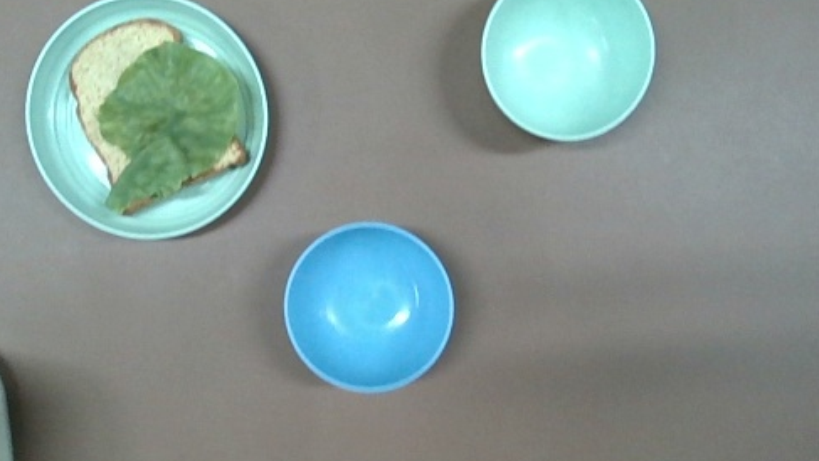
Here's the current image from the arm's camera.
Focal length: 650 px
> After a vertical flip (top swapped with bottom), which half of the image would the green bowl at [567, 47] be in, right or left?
Right.
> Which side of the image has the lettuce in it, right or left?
Left.
